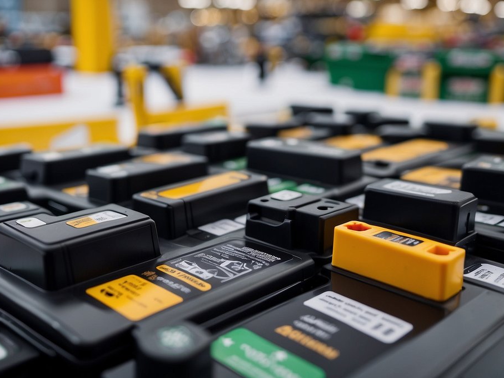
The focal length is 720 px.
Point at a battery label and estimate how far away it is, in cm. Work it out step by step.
Location: (183, 279)
Opposite edges: (95, 299), (290, 254)
Size in the image = sqrt((290 - 95)**2 + (299 - 254)**2) = 200 px
Physical size ~ 13.1 cm
Distance = focal length * physical size / size in the image = 720 * 13.1 / 200 = 47.2 cm
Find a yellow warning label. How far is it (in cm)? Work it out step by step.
Location: (134, 297)
Opposite edges: (85, 291), (183, 301)
Size in the image = sqrt((183 - 85)**2 + (301 - 291)**2) = 99 px
Physical size ~ 6.1 cm
Distance = focal length * physical size / size in the image = 720 * 6.1 / 99 = 44.4 cm
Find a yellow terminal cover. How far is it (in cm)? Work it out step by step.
Location: (399, 260)
Opposite edges: (334, 240), (461, 278)
Size in the image = sqrt((461 - 334)**2 + (278 - 240)**2) = 133 px
Physical size ~ 8.4 cm
Distance = focal length * physical size / size in the image = 720 * 8.4 / 133 = 45.5 cm
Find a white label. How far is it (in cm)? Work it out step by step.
Location: (361, 316)
Opposite edges: (307, 300), (405, 333)
Size in the image = sqrt((405 - 307)**2 + (333 - 300)**2) = 103 px
Physical size ~ 6.3 cm
Distance = focal length * physical size / size in the image = 720 * 6.3 / 103 = 44.0 cm
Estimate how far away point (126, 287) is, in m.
0.460
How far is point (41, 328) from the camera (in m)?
0.423
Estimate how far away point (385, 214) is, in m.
0.555
